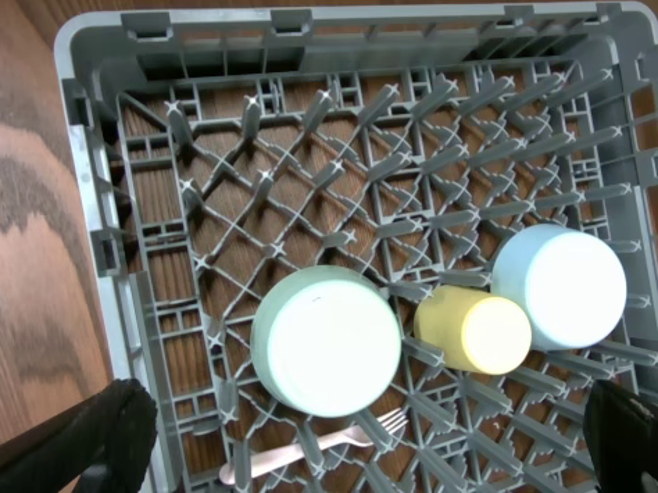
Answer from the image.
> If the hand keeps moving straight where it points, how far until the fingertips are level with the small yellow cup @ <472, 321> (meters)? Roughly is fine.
It's 0.20 m.
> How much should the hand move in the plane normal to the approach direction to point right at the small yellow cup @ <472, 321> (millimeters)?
Move 76 mm right and 126 mm down.
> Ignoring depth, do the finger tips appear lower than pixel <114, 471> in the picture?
No.
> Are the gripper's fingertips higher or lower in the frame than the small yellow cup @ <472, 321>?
The gripper's fingertips are lower in the frame.
